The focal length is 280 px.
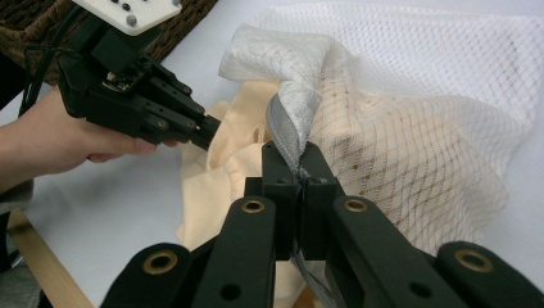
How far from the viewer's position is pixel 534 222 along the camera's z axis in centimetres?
17.5

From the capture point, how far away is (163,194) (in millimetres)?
280

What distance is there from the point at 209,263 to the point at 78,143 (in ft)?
0.673

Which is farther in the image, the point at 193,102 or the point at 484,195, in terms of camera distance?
the point at 193,102

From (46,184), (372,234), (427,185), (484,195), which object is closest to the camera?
(372,234)

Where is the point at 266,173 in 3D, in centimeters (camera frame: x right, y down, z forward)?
(-0.1, 0.6, 8.6)

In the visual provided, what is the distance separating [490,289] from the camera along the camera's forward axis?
5.0cm

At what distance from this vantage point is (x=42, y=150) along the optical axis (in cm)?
21.4

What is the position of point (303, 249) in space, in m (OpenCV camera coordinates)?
(0.010, 0.028, 0.082)

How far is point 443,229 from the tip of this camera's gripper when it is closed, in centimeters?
10.4

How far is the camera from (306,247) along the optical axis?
0.081 meters

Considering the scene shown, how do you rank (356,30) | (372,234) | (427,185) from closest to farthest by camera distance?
(372,234) < (427,185) < (356,30)

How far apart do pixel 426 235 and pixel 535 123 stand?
5.46 inches

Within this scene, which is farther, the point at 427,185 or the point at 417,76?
the point at 417,76

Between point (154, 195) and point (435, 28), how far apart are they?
0.314 m

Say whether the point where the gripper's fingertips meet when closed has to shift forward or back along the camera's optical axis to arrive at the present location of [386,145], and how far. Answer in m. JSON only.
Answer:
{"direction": "forward", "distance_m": 0.030}

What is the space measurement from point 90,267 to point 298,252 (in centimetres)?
26.9

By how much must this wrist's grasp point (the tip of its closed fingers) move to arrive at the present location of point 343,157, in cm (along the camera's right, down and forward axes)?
(2.7, -0.7, 2.5)

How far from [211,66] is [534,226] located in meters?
0.335

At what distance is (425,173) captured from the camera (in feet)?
0.478

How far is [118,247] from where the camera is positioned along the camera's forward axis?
26.8 cm

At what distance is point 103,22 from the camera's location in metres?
0.170

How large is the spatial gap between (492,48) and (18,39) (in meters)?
0.427

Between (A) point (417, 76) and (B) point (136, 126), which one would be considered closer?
(B) point (136, 126)

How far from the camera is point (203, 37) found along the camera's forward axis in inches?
15.01

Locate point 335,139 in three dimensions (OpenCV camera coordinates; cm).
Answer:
(3.1, -0.7, 13.5)

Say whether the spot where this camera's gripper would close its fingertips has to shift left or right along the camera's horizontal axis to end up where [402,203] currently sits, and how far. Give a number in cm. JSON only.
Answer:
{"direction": "right", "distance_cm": 5.9}
